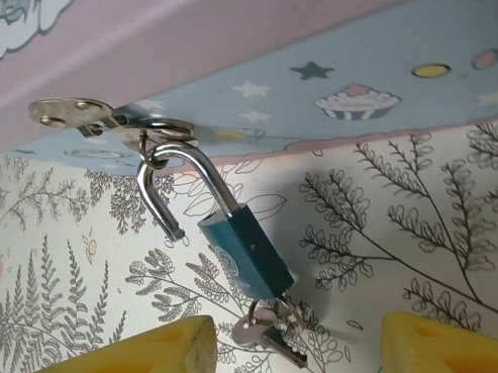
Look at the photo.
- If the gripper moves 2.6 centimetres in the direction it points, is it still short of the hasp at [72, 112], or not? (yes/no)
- No
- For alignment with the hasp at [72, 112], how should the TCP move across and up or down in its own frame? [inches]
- Go 1.9 inches to the left and 2.0 inches up.
